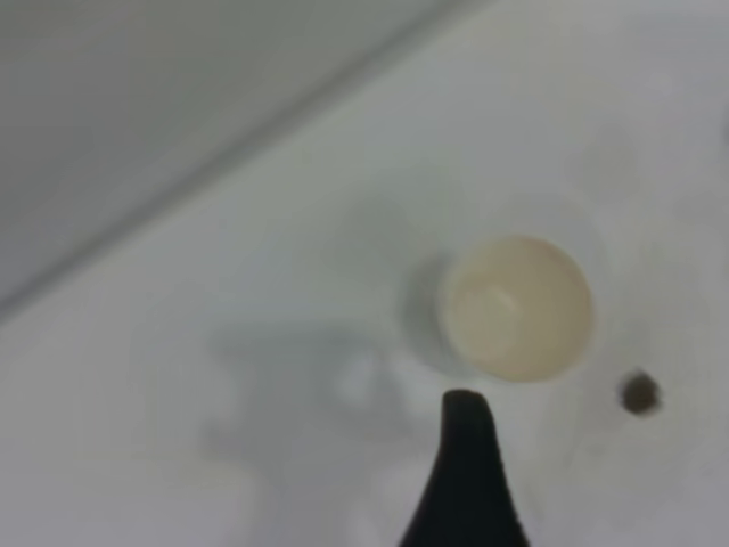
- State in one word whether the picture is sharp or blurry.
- Blurry
- i need the depth for the cup at pixel (x=517, y=308)
Roughly is fine.
- 0.53 meters
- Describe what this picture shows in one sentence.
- A blurry view of a pale surface with a round cream-colored object, a small dark object beside it, and a black tip reaching in from the bottom edge.
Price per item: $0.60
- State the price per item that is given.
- The price per item is $0.60.
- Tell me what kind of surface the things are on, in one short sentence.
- They are on a plain, whitish-gray surface.
- camera to the spot at (x=468, y=301) distance pls
Roughly is fine.
- 0.53 meters
